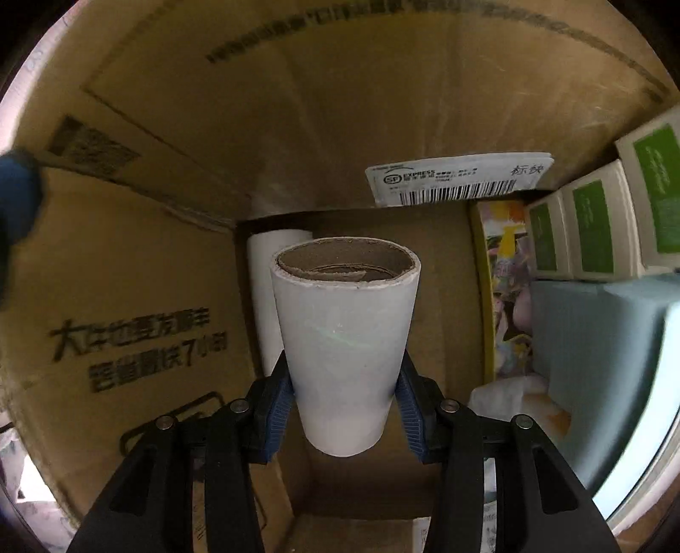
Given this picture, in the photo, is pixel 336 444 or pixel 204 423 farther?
pixel 336 444

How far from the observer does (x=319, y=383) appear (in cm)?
8.1

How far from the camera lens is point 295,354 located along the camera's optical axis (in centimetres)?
8.2

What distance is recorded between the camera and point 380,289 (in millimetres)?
67

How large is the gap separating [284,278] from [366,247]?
38mm

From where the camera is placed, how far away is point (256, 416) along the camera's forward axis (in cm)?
7.1

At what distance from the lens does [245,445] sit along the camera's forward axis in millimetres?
61

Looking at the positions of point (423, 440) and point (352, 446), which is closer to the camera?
point (423, 440)

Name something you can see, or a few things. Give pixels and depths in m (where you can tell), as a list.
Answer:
- white cardboard tube (344, 340): 0.072 m
- brown cardboard box (170, 213)
- shipping label (459, 183)
- blue-grey book (595, 332)
- colourful booklet (506, 289)

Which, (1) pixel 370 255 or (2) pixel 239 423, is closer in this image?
(2) pixel 239 423

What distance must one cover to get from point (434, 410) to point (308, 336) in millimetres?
45

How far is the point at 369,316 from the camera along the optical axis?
0.070 m

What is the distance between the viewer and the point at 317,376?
80mm

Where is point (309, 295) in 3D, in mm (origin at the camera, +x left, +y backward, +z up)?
(7, -69, -2)

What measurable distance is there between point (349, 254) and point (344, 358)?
43mm

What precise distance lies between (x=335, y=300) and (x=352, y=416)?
0.155ft

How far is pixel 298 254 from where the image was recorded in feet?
0.319

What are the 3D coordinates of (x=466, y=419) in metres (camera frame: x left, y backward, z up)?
(-0.038, -0.064, -0.040)
